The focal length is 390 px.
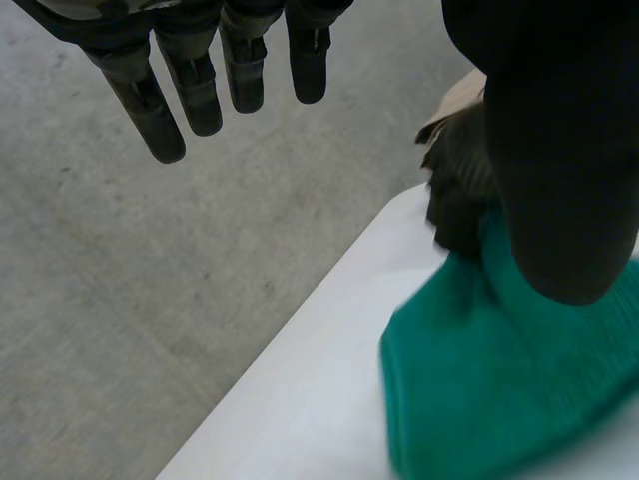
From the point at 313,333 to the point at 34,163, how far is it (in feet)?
1.570

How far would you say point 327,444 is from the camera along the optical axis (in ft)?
1.265

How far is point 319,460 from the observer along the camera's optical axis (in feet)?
1.227

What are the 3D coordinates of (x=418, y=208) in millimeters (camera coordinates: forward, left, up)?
(798, -200, 71)

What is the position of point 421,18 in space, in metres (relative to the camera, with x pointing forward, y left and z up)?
(1.284, -0.334, 0.742)

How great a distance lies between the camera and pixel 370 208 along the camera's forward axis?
956 mm

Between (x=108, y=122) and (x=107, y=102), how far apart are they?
0.035m

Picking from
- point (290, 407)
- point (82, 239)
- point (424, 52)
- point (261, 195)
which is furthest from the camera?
point (424, 52)

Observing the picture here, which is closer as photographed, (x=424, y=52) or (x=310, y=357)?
(x=310, y=357)

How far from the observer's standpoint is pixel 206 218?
2.280 ft

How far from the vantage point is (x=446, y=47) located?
1347 millimetres

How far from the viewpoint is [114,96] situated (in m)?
0.642

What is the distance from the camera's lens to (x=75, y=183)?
1.909 ft

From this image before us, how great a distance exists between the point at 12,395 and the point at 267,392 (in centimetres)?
32.1

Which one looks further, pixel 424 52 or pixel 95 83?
pixel 424 52

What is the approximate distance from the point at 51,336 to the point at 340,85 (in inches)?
31.75

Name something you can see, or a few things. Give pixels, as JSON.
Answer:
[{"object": "towel", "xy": [499, 390]}]

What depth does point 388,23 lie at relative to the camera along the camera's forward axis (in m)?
1.162
